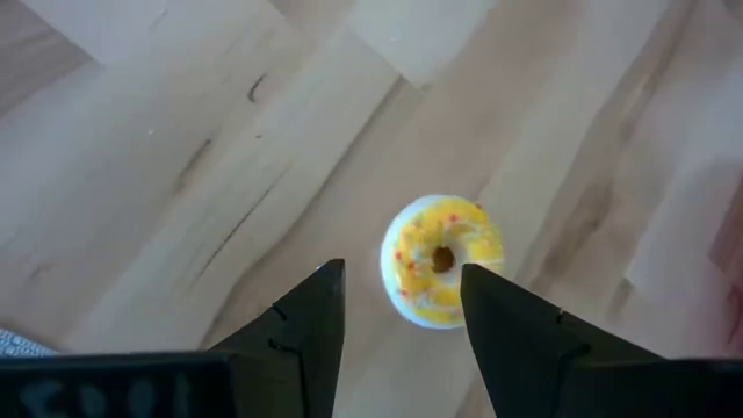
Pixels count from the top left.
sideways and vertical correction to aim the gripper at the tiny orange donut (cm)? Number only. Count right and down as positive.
(1.3, -0.3)

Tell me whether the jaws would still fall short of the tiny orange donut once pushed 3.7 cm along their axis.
no

